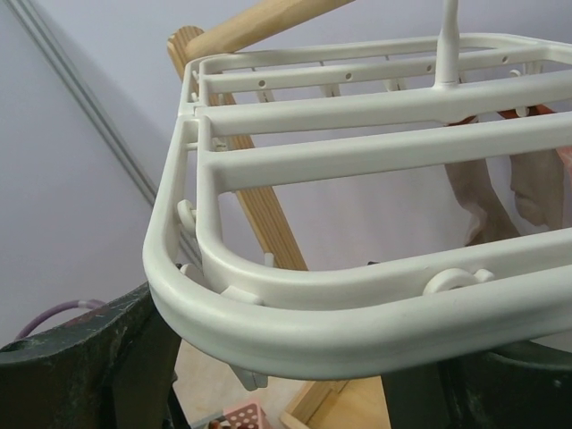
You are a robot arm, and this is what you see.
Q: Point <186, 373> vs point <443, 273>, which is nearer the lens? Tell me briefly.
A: Point <443, 273>, I think.
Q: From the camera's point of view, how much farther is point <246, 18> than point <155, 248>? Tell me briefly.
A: Looks like 21.6 cm.
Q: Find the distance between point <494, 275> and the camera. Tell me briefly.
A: Approximately 8.5 cm.
